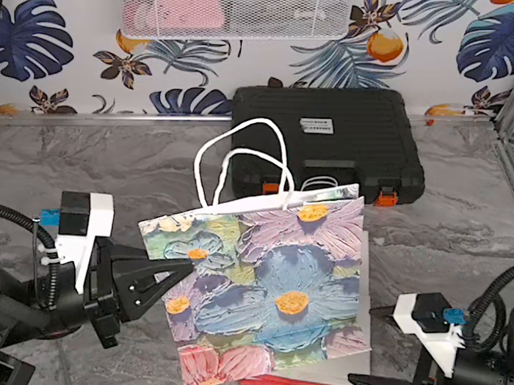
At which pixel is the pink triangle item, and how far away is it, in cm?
(189, 1), 90.8 cm
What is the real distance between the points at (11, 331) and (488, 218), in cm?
92.9
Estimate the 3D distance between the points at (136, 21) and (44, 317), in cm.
57.3
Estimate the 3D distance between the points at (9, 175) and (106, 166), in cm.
20.4
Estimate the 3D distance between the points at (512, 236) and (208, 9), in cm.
71.5
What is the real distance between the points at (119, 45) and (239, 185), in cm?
38.7
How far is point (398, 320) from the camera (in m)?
0.667
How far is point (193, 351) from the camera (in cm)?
63.2
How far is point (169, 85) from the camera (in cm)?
121.7
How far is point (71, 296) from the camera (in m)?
0.518
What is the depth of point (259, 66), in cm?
118.0
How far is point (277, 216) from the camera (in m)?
0.503
